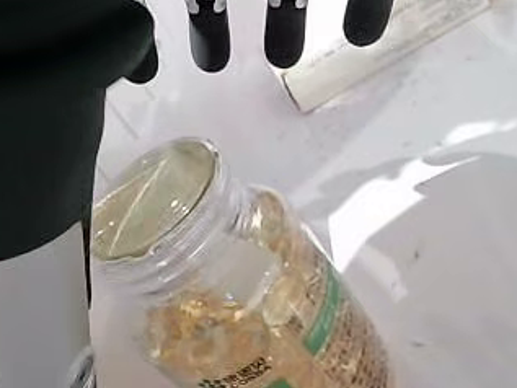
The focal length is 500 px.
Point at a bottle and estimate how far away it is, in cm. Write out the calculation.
Pixel: (253, 325)
Opposite edges: (167, 374), (320, 249)
Span in pixels = sqrt((320 - 167)^2 + (374 - 249)^2) = 198 px
Physical span: about 4.9 cm
Distance from the camera = focal length * physical span / span in pixels = 500 * 4.9 / 198 = 12.4 cm
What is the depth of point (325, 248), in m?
0.210
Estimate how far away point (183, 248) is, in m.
0.108
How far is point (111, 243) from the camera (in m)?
0.114
